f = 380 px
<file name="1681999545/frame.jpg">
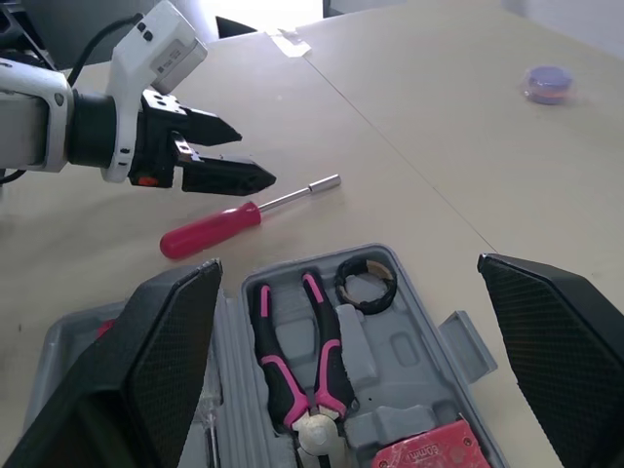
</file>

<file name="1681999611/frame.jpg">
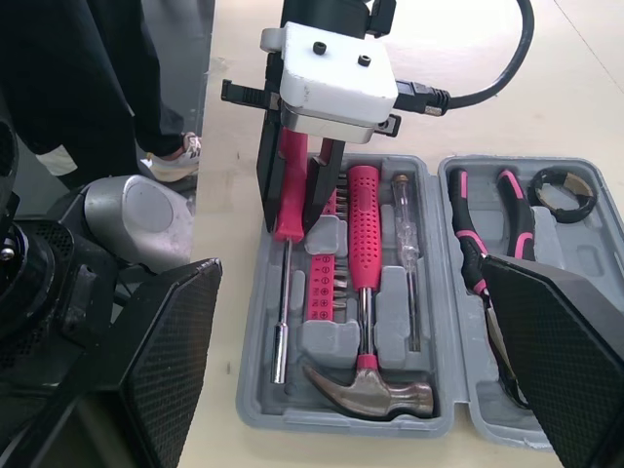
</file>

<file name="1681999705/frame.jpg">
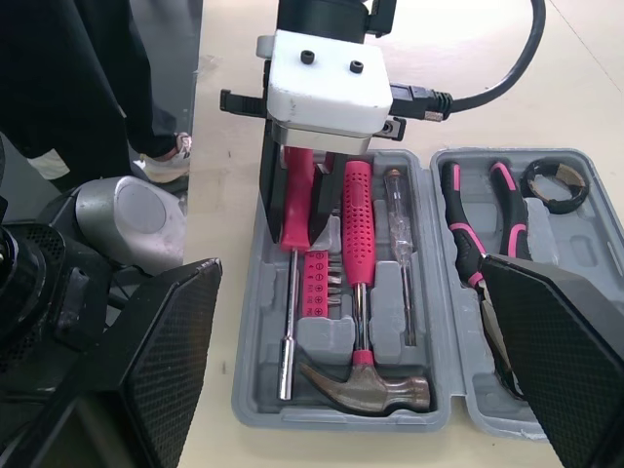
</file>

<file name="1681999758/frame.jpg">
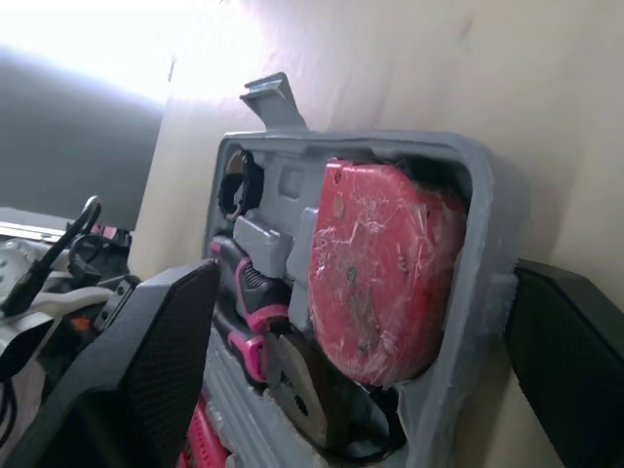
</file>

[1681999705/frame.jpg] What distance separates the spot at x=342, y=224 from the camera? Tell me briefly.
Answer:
The spot at x=342, y=224 is at a depth of 266mm.
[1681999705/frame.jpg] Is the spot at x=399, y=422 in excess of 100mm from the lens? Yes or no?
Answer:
yes
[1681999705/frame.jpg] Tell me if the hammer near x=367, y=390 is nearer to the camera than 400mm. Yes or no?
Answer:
yes
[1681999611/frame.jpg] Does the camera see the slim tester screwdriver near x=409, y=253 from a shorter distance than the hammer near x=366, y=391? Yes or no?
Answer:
no
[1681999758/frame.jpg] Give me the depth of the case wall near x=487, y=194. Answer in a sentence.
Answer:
Relative to the camera, the case wall near x=487, y=194 sits at a depth of 74mm.
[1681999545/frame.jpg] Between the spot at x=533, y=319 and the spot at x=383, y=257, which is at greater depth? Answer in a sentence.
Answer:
Ranking the spot at x=533, y=319 and the spot at x=383, y=257 by depth, the farther comes out as the spot at x=383, y=257.
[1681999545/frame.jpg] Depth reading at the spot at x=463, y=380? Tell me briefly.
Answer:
The spot at x=463, y=380 is at a depth of 221mm.
